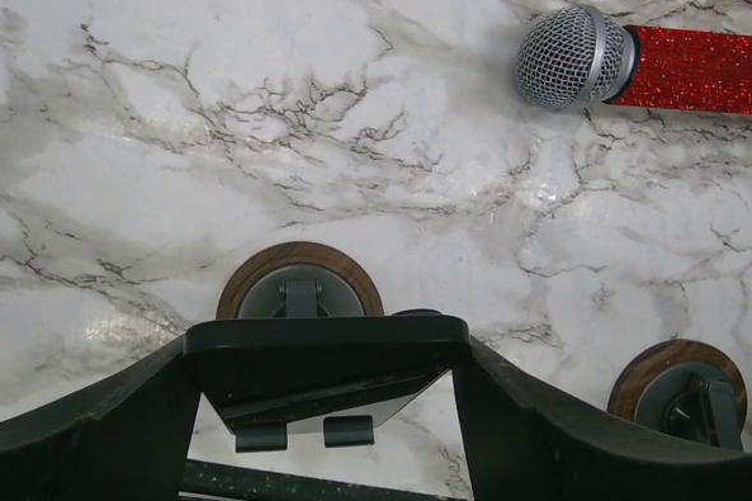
To line up with the gripper, the red microphone at pixel x=600, y=61 must be moved to the left in this image.
The gripper backs away from the phone stand at pixel x=302, y=291 by moving to the right.
In this shot, the vertical image direction of the red microphone at pixel x=600, y=61 with respect to the phone stand at pixel x=302, y=291 is up.
